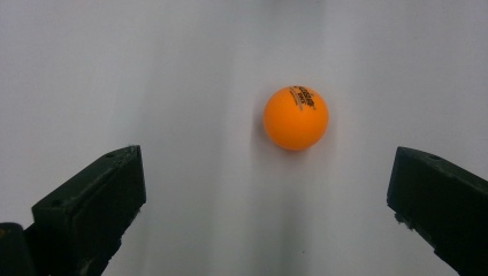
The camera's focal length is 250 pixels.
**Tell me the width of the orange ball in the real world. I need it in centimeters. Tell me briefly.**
The orange ball: about 3.8 centimetres.

